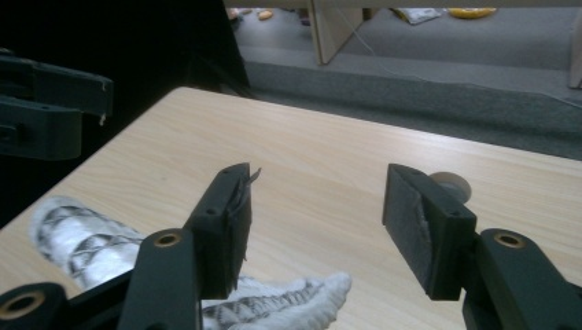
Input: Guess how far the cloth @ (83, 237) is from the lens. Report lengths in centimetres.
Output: 13.0 centimeters.
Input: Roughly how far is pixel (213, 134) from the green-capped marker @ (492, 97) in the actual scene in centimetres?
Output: I can't see the green-capped marker here.
